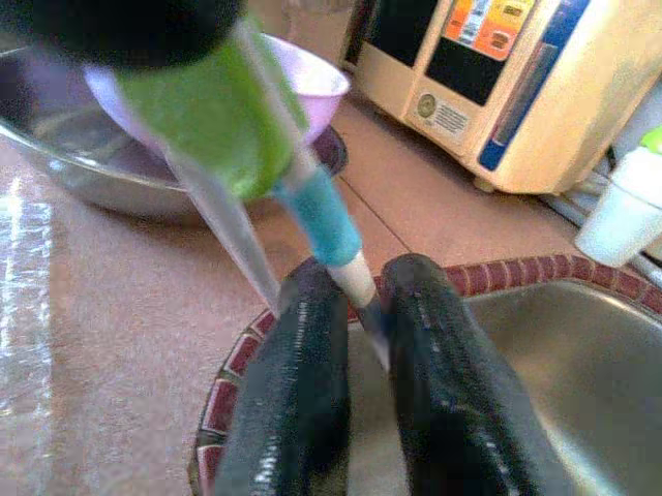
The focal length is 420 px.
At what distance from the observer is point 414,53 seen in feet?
1.184

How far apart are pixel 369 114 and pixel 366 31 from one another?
0.262ft

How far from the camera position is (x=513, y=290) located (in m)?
0.268

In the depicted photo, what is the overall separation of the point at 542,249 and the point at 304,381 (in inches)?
11.35

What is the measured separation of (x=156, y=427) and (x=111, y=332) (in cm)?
3.8

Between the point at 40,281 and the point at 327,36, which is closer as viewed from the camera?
the point at 40,281

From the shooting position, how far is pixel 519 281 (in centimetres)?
26.9

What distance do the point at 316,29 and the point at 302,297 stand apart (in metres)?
0.329

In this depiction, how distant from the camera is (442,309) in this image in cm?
7.0

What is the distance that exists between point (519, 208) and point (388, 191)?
0.432 ft

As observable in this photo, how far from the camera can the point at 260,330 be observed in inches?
6.14

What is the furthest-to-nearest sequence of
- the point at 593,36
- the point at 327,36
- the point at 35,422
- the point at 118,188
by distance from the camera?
1. the point at 327,36
2. the point at 593,36
3. the point at 118,188
4. the point at 35,422

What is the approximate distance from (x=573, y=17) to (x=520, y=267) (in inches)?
6.27

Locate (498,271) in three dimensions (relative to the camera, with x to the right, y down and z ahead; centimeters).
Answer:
(10.5, 1.8, 25.8)

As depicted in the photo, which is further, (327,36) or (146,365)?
(327,36)

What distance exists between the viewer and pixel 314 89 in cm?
26.3

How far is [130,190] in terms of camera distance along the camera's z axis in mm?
157

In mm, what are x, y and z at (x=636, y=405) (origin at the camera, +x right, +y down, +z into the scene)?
(220, 118, 296)

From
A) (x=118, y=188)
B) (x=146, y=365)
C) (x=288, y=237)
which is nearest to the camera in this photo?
(x=146, y=365)

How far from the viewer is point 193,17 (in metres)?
0.048

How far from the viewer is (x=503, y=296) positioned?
0.264 m

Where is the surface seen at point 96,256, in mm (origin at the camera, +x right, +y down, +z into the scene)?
(-90, 6, 160)
